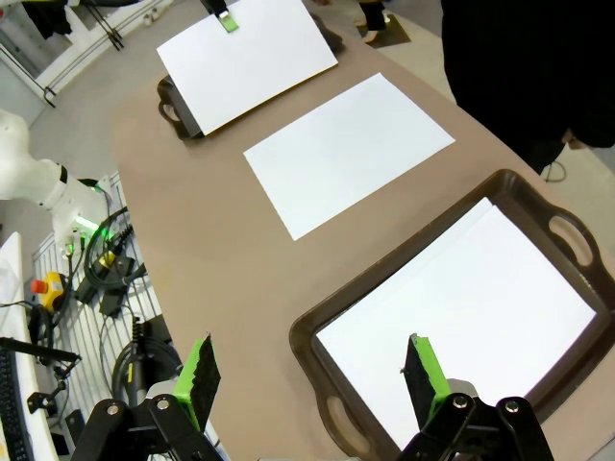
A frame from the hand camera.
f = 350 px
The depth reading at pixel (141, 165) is 27.2 inches.
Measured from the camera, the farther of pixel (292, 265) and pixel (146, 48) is pixel (146, 48).
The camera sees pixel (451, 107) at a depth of 19.5 inches.
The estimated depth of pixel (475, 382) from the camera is 13.4 inches.
